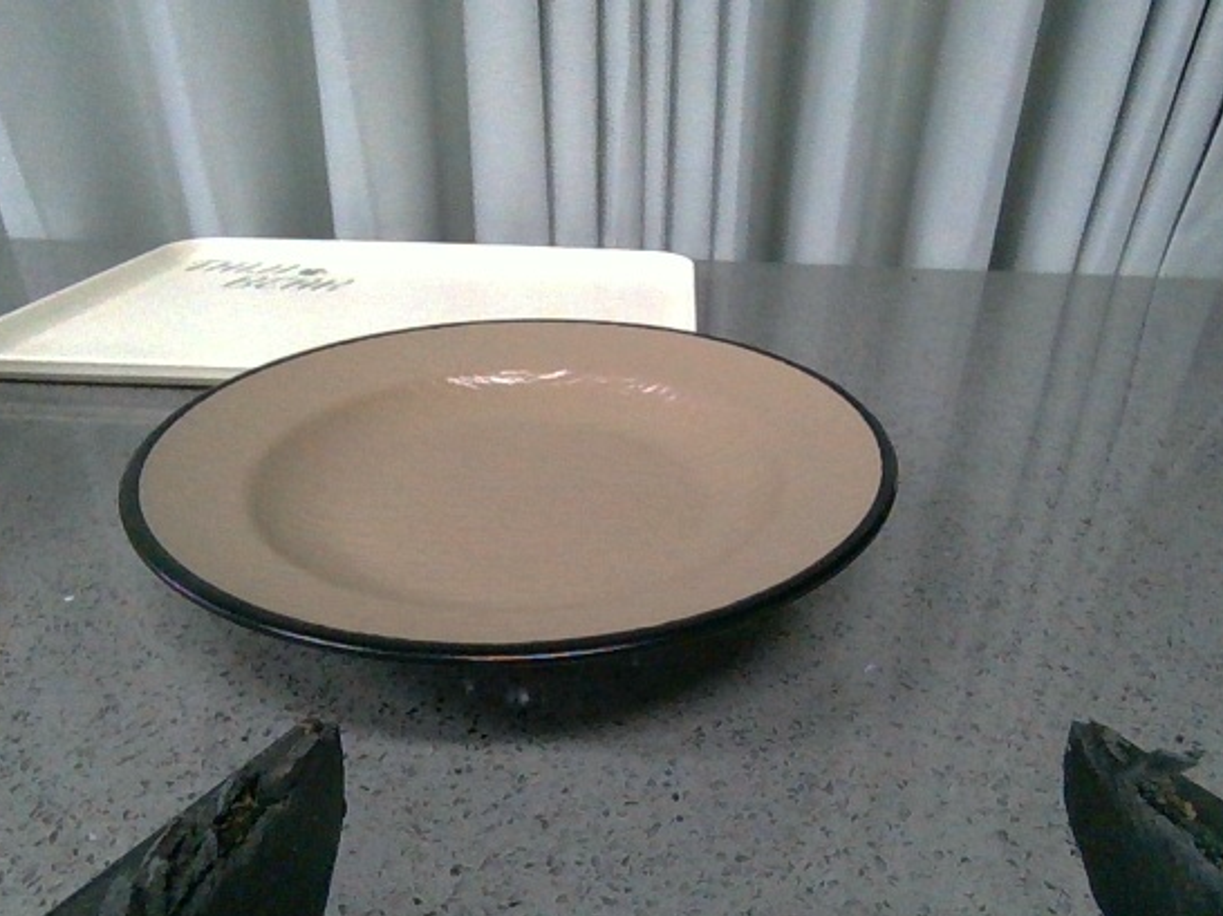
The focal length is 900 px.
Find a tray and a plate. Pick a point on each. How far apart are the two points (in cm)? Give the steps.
Tray: pixel (195, 312), depth ≈ 54.0 cm
Plate: pixel (489, 491), depth ≈ 30.8 cm
Offset across the image ≈ 24.5 cm
Depth offset = 54.0 - 30.8 = 23.2 cm
Distance = sqrt(offset across the image^2 + depth offset^2) = sqrt(24.5^2 + 23.2^2) = 33.7 cm
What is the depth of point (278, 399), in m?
0.304
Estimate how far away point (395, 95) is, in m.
0.651
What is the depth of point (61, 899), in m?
0.185
